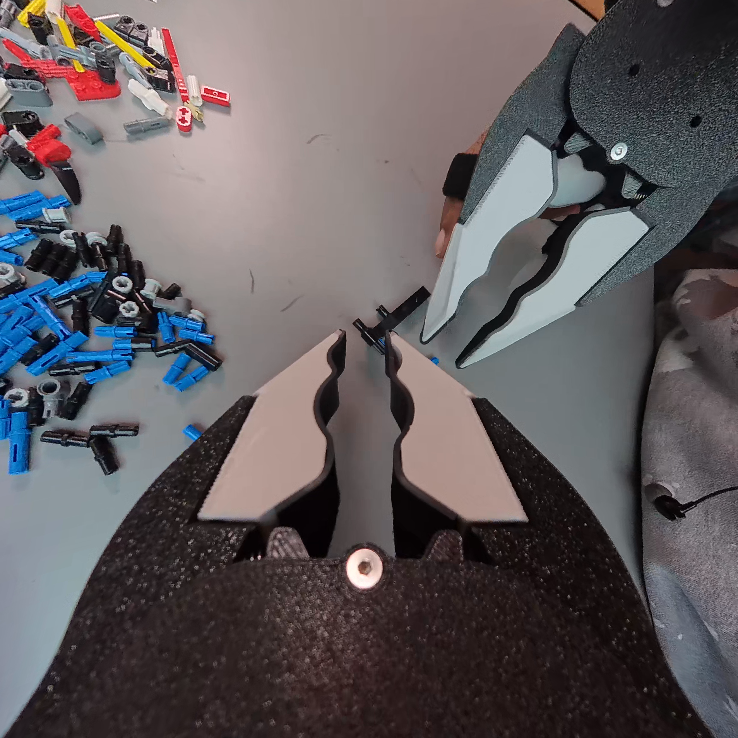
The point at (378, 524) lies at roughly 6.3 inches from the camera.
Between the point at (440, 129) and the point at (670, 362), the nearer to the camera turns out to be the point at (670, 362).
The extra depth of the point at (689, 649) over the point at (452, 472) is 4.0 inches.
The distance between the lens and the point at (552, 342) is 9.2 inches.
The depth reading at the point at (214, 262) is 6.8 inches.
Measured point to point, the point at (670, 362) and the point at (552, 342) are 3.2 inches apart.
